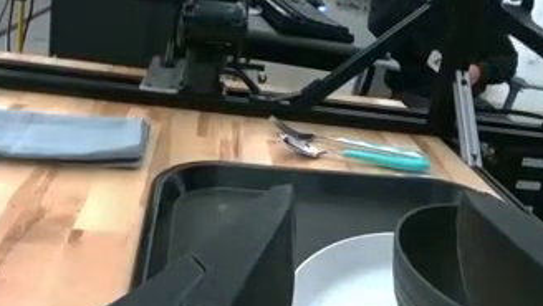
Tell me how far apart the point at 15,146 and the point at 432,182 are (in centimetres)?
43.4

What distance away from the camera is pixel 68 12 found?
149.3 centimetres

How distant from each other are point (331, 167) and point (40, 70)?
448 mm

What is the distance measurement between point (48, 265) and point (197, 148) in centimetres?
26.3

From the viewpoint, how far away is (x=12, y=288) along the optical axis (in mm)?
385

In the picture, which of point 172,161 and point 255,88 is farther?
point 255,88

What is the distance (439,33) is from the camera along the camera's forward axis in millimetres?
763

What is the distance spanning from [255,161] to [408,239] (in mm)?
295

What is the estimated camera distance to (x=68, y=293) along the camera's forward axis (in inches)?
15.24

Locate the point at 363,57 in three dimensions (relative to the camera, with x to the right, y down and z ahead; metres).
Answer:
(0.140, -0.146, 0.795)

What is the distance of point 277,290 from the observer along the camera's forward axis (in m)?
0.086

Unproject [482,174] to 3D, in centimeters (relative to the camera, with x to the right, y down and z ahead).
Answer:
(28.7, 2.9, 70.6)

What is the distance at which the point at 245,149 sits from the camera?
663 mm

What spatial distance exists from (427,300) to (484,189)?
16.05 inches

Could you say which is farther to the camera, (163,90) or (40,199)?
(163,90)

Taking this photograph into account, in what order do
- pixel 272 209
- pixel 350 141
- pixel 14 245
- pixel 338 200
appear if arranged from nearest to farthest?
pixel 272 209 < pixel 14 245 < pixel 338 200 < pixel 350 141

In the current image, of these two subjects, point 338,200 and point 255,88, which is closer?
point 338,200

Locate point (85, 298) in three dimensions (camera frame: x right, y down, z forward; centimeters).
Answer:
(-12.4, 9.7, 38.3)

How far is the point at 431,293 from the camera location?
28.5 centimetres

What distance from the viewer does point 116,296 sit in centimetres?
39.0

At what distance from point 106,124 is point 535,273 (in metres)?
0.615

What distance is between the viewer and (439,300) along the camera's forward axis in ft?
0.923

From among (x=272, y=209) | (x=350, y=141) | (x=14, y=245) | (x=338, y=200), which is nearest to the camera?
(x=272, y=209)
